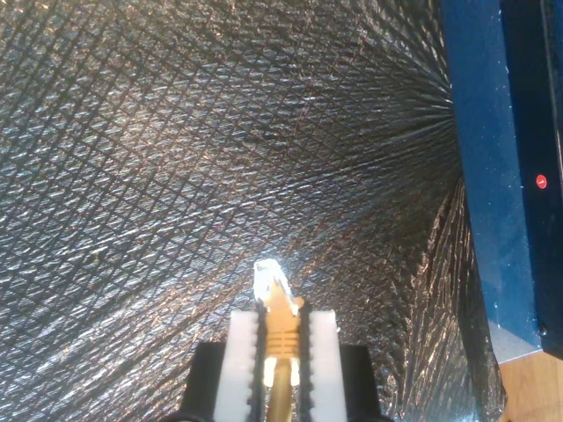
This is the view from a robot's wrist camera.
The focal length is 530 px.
Relative to the camera, the surface at (3, 18) sits at a depth of 11.2 inches.
The surface at (288, 281) and the surface at (200, 135) are 4.3 inches apart.
From where the picture was taken, the surface at (398, 336) is about 14.5 inches away.
The estimated distance from the surface at (3, 18) to the surface at (398, 336) is 12.0 inches.
The distance from the camera to the surface at (352, 244) is 14.1 inches.
The surface at (200, 135) sits 12.7 inches from the camera.
The surface at (434, 103) appears at a camera distance of 14.4 inches.
